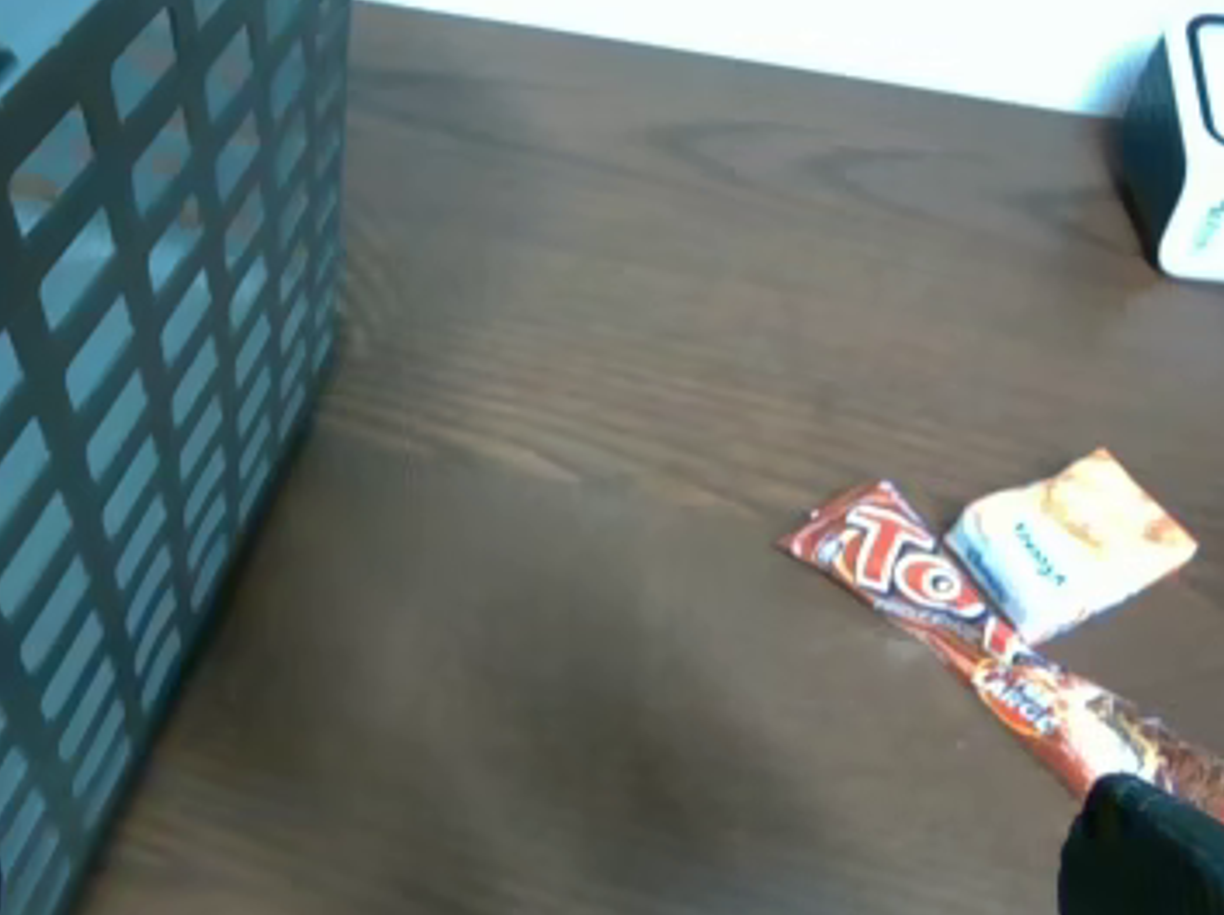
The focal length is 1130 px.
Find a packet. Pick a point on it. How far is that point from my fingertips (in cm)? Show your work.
Where the fingertips would meet: pixel (509, 836), depth ~ 9.5 cm
Packet: pixel (1062, 542), depth ~ 40.5 cm
Forward = object depth - fingertip depth = 40.5 - 9.5 = 31.0 cm
Right of the fingertips ~ 19.7 cm
Down from the fingertips ~ 0.4 cm
Total distance = sqrt(forward**2 + right**2 + down**2) = sqrt(31.0**2 + 19.7**2 + 0.4**2) = 36.7 cm
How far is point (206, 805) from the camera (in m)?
0.362
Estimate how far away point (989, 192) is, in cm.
59.2
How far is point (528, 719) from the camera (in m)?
0.387
